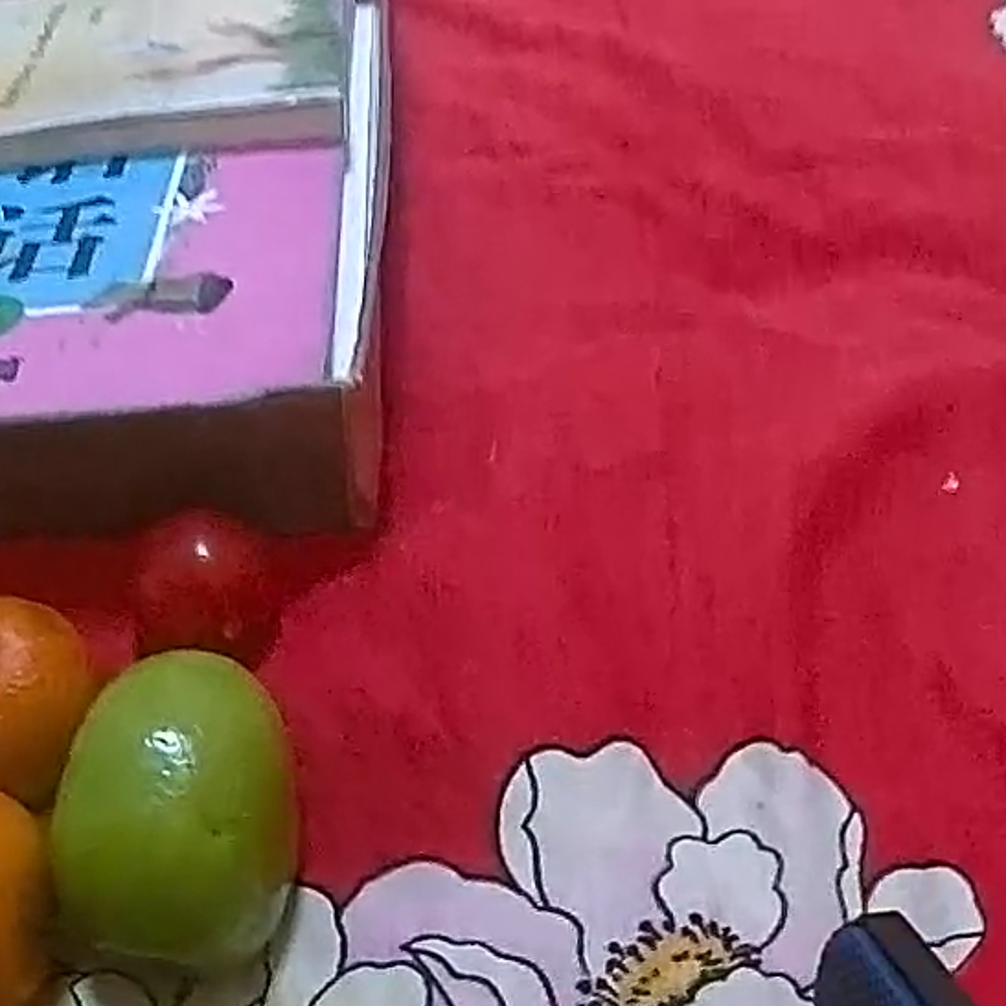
[request] What's the minimum gripper opening that fits around the green apple at (179, 786) in centimeters?
[reply] 3.8 cm
[request] Which of the red floral blanket at (914, 479) and the green apple at (179, 786) is at the greater distance from the camera?
[reply] the red floral blanket
